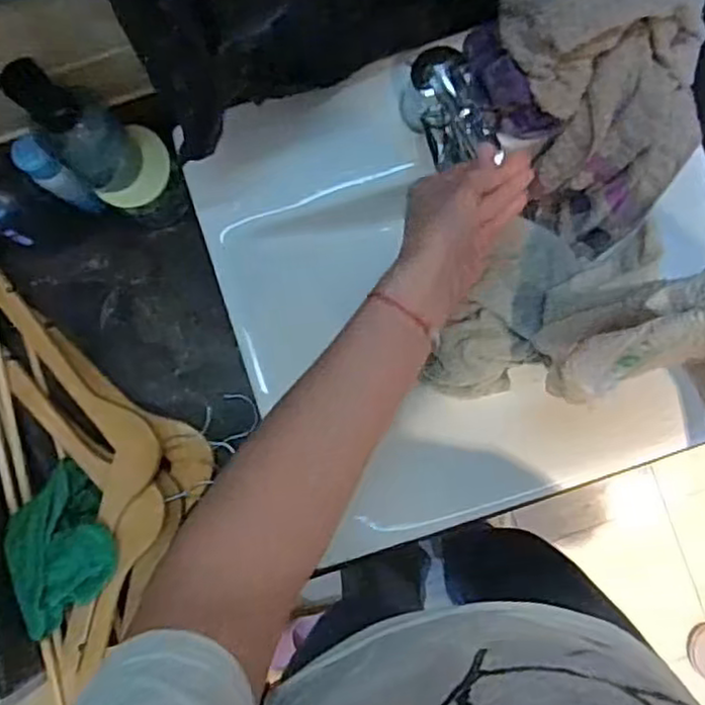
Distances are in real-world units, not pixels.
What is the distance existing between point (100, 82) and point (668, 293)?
466 millimetres

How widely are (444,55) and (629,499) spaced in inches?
41.20

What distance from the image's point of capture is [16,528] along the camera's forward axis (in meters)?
0.67

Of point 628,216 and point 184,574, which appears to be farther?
point 628,216

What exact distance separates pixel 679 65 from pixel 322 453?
467mm

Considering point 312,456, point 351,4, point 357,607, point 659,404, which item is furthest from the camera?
point 357,607

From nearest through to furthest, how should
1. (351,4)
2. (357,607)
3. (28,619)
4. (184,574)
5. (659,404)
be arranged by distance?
(184,574)
(351,4)
(659,404)
(28,619)
(357,607)

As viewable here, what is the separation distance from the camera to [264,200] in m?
0.64

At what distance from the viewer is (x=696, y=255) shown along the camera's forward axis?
60.6 cm

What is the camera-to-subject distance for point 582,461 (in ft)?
1.94

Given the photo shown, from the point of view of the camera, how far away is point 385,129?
626 millimetres

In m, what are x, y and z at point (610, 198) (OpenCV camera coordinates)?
(0.241, -0.143, 0.634)

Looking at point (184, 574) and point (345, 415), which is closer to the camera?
point (184, 574)

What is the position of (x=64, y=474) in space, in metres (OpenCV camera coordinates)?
(-0.284, 0.121, 0.699)

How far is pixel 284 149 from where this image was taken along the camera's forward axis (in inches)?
24.96

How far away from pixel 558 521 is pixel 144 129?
108.0 centimetres

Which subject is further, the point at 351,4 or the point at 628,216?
the point at 628,216

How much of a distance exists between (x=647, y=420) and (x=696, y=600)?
88.1cm

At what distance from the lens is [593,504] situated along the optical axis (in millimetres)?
1346

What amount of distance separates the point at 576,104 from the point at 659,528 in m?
1.00

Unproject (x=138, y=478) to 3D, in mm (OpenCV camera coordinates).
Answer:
(-208, 123, 684)

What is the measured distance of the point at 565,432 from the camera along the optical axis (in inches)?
23.96

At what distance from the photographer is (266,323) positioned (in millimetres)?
633
